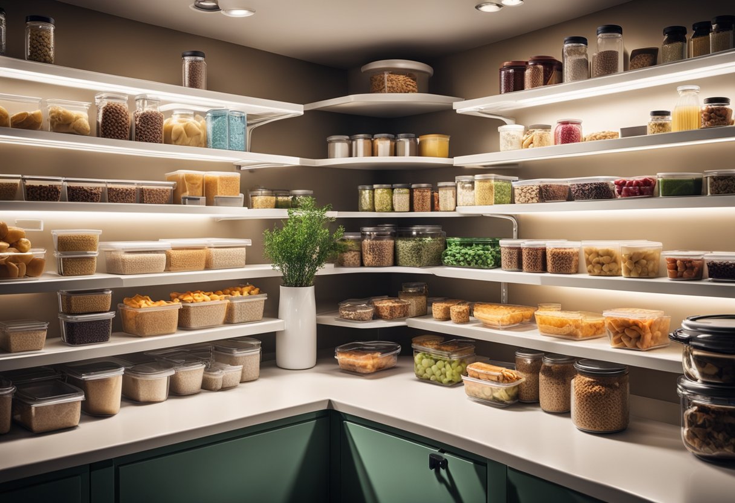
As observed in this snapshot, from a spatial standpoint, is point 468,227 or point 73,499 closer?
point 73,499

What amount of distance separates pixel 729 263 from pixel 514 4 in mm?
1359

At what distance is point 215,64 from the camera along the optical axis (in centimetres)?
318

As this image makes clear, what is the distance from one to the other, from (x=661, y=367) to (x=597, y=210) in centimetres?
63

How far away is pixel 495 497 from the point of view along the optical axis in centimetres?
214

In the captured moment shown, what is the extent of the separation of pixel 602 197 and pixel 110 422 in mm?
2122

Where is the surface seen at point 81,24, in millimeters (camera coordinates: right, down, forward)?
(-1260, -1002, 2705)

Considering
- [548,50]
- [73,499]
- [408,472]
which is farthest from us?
[548,50]

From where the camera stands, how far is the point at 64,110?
7.62 feet

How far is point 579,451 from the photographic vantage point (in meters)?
2.10

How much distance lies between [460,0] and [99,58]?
1624 mm

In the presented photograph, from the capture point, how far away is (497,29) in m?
3.03

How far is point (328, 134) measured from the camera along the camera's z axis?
371 centimetres

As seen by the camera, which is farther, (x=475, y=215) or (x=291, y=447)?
(x=475, y=215)

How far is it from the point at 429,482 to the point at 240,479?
74cm

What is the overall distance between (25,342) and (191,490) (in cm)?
83

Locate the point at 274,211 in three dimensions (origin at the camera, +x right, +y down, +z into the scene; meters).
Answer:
(-0.46, -0.20, 3.05)

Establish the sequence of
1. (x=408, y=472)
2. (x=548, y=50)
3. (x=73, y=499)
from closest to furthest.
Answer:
1. (x=73, y=499)
2. (x=408, y=472)
3. (x=548, y=50)

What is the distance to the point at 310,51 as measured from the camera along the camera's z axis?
11.1 ft

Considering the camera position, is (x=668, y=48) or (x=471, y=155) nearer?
(x=668, y=48)

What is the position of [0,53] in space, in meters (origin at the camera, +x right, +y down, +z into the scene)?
(-1.31, -0.71, 2.19)

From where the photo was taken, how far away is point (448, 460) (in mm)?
2271

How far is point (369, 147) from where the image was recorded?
3312mm
